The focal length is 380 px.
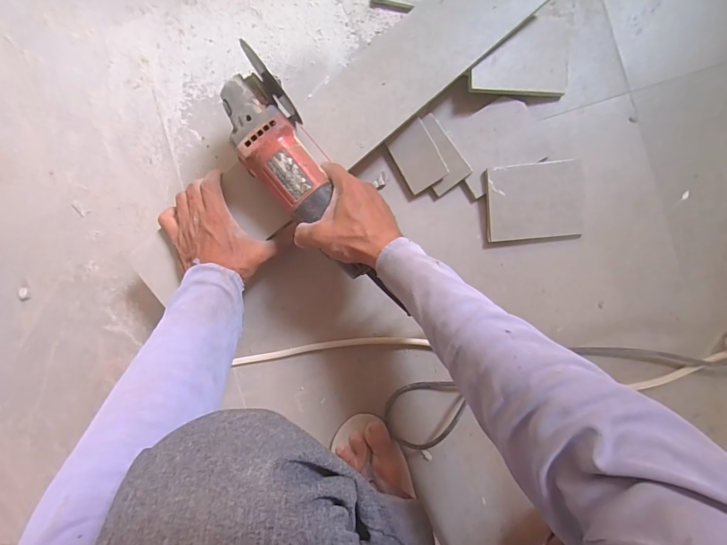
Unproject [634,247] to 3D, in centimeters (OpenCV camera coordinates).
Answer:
(33.6, -3.1, 47.5)

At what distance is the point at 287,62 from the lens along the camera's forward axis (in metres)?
0.522

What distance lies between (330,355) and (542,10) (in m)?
0.511

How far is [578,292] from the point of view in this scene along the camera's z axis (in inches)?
19.19

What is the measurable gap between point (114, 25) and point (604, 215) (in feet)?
2.320

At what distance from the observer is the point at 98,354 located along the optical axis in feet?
1.811

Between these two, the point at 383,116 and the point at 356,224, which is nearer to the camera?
the point at 356,224

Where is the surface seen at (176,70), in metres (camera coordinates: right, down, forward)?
(-0.259, -0.280, 0.533)

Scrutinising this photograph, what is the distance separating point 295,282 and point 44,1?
54.0 centimetres

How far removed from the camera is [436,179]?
485 mm

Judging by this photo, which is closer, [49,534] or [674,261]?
[49,534]

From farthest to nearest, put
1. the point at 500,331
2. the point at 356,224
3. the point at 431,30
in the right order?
the point at 431,30 > the point at 356,224 > the point at 500,331

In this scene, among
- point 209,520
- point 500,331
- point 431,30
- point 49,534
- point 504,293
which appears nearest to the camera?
point 209,520

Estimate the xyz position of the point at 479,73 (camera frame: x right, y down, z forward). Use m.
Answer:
(0.138, -0.238, 0.459)

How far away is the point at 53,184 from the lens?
21.64 inches

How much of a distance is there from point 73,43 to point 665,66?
0.780 metres

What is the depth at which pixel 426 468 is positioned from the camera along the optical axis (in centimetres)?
51.5

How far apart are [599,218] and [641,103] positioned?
0.145 metres

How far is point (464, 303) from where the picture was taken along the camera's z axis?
31.8cm

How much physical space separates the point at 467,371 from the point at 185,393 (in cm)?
23.2

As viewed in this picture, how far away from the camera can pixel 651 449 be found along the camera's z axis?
0.229 meters

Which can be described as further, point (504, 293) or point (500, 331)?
point (504, 293)

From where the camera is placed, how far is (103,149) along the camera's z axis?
545 millimetres
